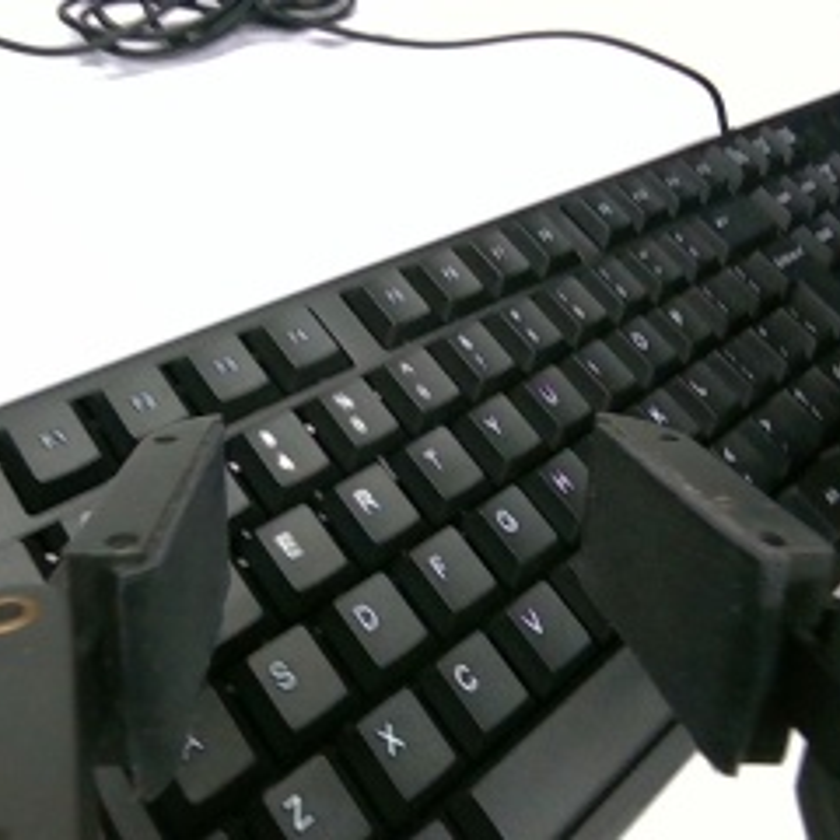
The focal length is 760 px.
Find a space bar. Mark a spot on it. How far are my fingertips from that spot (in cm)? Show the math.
Where the fingertips would meet: pixel (411, 471), depth ≈ 11.4 cm
Space bar: pixel (530, 799), depth ≈ 13.0 cm
Forward = object depth − fingertip depth = 13.0 − 11.4 = 1.6 cm
Right of the fingertips ≈ 2.2 cm
Down from the fingertips ≈ 5.8 cm
Total distance = √(forward² + right² + down²) = √(1.6² + 2.2² + 5.8²) = 6.4 cm
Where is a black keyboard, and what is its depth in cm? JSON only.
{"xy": [432, 705], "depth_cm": 13.6}
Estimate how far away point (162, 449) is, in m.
0.091
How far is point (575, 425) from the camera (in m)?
0.178
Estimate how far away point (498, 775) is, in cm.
13.1
